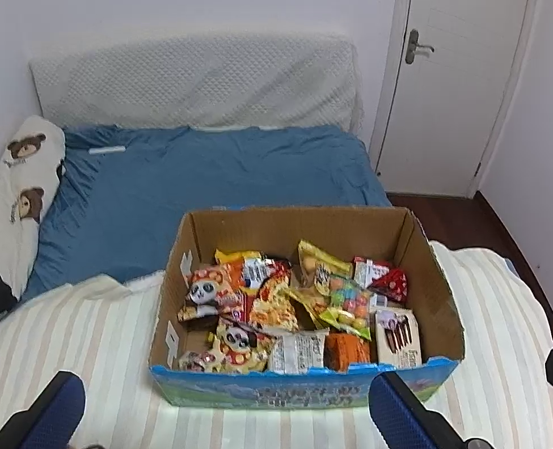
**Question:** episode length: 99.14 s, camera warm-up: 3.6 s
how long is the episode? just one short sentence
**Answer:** the episode is 99.14 s long.

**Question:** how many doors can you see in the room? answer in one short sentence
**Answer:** there is one door.

**Question:** Compared with the red packet seen at column 389, row 280, is the cardboard box seen at column 438, row 283 closer to the camera?
**Answer:** Yep

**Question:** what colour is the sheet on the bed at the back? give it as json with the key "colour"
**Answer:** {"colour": "blue"}

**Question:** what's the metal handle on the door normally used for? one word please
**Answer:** opening

